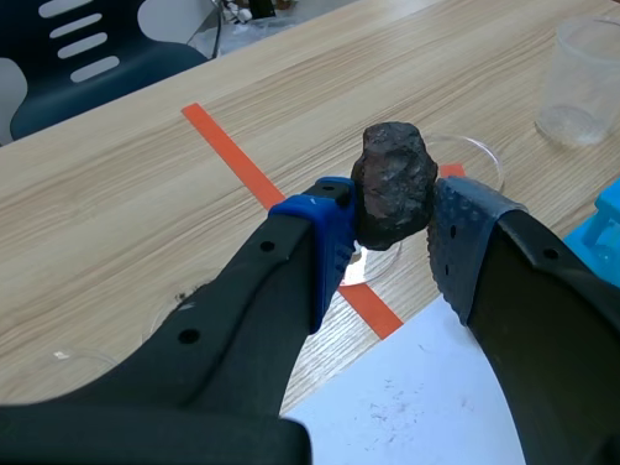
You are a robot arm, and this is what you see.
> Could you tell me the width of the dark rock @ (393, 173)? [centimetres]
2.3 cm.
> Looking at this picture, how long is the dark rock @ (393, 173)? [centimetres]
3.5 cm.
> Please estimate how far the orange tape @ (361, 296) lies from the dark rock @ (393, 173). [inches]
9.0 in.
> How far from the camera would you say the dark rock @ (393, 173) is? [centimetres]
13.9 cm.
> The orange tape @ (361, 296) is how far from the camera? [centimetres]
35.2 cm.
